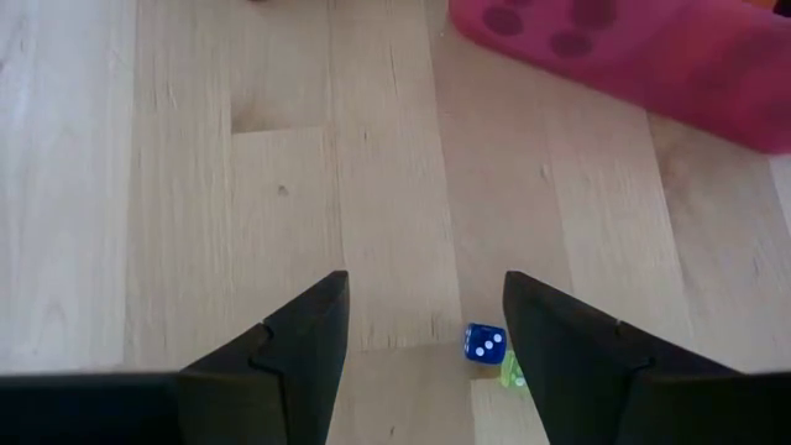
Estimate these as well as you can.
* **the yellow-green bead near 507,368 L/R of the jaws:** Right
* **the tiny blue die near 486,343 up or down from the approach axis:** Down
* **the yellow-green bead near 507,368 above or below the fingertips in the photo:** Below
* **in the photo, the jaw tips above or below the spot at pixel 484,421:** Above
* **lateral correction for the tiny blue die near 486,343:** Right
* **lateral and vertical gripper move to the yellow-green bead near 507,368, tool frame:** Right: 3.3 cm, then down: 5.2 cm
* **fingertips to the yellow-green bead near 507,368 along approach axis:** 3.0 cm
